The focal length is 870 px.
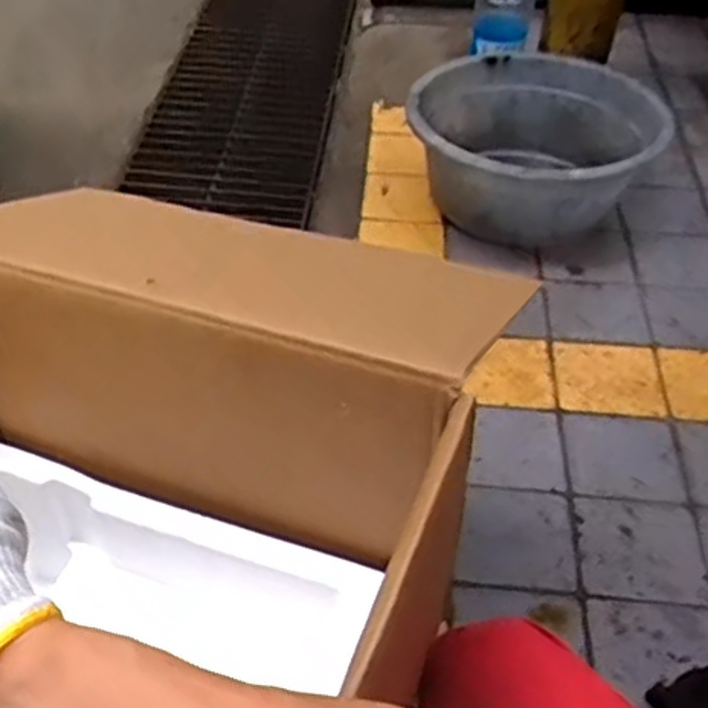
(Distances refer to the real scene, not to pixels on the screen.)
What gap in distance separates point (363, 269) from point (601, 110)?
102.3cm

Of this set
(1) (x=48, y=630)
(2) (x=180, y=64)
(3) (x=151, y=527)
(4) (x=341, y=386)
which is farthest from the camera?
(2) (x=180, y=64)

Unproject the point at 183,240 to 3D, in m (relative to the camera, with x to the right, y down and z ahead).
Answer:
(-0.183, -0.119, 0.931)

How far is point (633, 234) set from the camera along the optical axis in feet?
5.304

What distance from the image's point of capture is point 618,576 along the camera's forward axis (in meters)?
1.075

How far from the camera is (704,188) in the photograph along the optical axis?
1.733m

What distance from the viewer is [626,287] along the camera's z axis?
4.947 feet

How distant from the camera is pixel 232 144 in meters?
1.912

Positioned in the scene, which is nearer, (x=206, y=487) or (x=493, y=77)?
(x=206, y=487)

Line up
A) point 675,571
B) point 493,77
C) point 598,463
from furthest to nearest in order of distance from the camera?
point 493,77, point 598,463, point 675,571

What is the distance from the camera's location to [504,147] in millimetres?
1846

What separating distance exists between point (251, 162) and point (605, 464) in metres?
1.039

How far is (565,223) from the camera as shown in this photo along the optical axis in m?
1.645

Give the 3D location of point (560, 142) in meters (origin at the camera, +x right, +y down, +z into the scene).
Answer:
(0.391, -0.400, 1.788)

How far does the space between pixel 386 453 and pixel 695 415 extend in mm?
739

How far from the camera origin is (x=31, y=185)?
1769mm

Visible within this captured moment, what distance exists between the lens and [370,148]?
184.9 cm

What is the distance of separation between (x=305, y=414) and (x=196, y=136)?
4.463 feet

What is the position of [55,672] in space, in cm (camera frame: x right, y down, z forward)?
(-12.8, 13.7, 35.1)

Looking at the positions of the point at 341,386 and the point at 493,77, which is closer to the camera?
the point at 341,386

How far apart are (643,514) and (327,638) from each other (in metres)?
0.528

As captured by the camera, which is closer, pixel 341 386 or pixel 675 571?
pixel 341 386

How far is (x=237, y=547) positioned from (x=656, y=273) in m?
0.993
